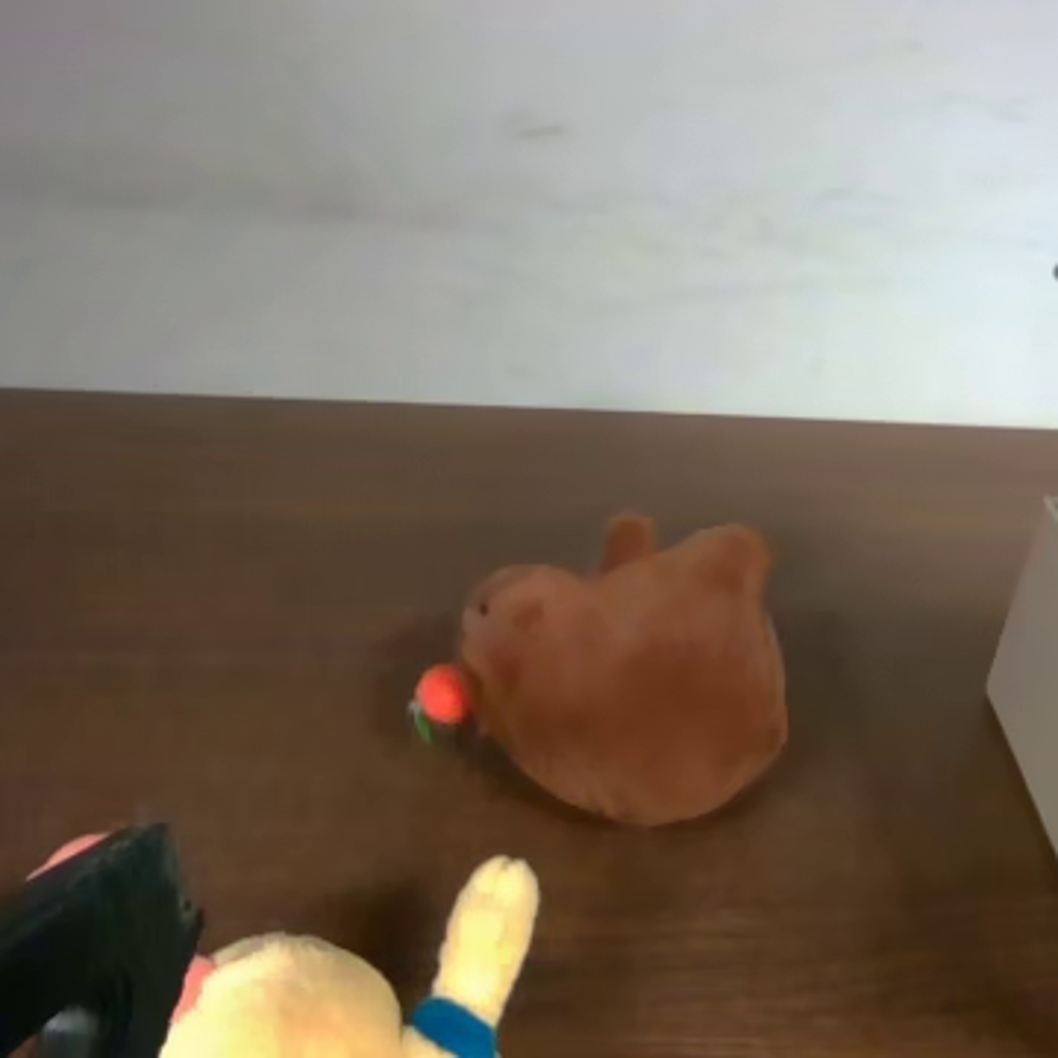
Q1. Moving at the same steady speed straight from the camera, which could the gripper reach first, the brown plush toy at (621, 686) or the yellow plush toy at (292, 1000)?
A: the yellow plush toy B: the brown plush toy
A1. A: the yellow plush toy

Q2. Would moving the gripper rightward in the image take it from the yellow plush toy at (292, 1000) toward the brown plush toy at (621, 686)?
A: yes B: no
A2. A: yes

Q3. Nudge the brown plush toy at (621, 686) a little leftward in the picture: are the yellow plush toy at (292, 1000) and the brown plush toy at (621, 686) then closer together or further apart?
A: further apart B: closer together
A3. B: closer together

